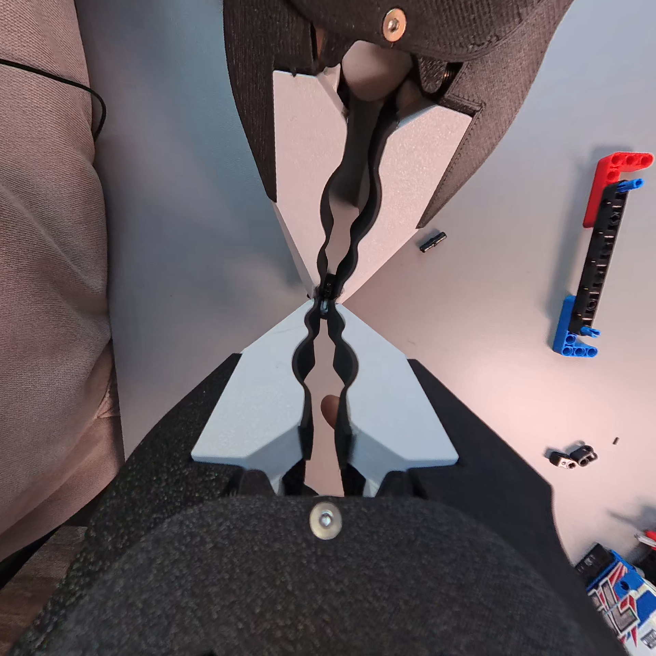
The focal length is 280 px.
The picture puts point (146, 127) at a depth of 0.162 metres.
Point (136, 36) and point (434, 33) sit about 0.176 metres from each other.
The distance between the camera and point (434, 33) comes out to 0.072 metres.
Point (172, 218) sits 0.174 metres from the camera.
Comparing point (497, 122) with point (112, 292), the object at greater depth is point (112, 292).
From the look of it, point (136, 36) is 0.151 metres from the camera.
